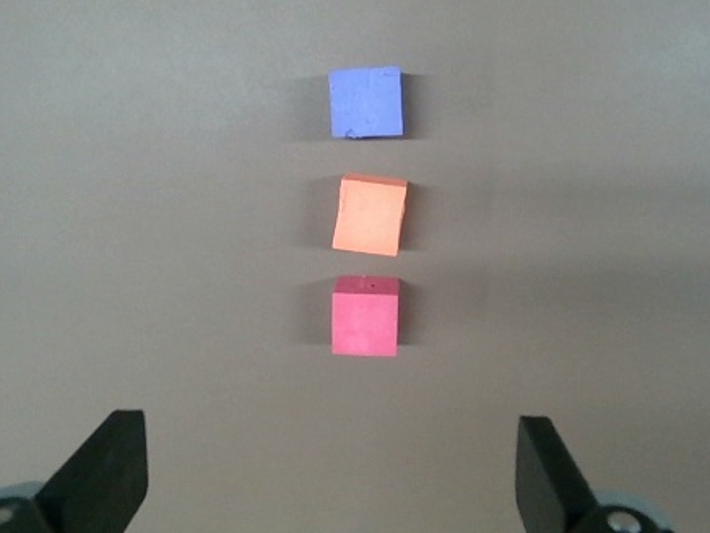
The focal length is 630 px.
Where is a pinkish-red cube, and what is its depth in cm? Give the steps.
Position in the image: (367, 316)
Edge pixels: (363, 354), (366, 276)
Size in the image = √((366 − 363)² + (354 − 276)²) = 78 px
Real size ≈ 7.4 cm
Distance = focal length × real size ÷ size in the image = 630 × 7.4 ÷ 78 = 59.8 cm
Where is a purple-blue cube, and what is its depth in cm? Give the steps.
Position in the image: (367, 104)
Edge pixels: (331, 104), (404, 101)
Size in the image = √((404 − 331)² + (104 − 101)²) = 73 px
Real size ≈ 6.3 cm
Distance = focal length × real size ÷ size in the image = 630 × 6.3 ÷ 73 = 54.4 cm
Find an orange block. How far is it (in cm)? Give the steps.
Position in the image: (372, 216)
Edge pixels: (365, 252), (375, 178)
Size in the image = √((375 − 365)² + (252 − 178)²) = 75 px
Real size ≈ 6.7 cm
Distance = focal length × real size ÷ size in the image = 630 × 6.7 ÷ 75 = 56.3 cm
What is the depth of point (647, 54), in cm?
58.4
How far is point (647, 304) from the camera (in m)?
0.621
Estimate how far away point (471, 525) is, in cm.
66.8
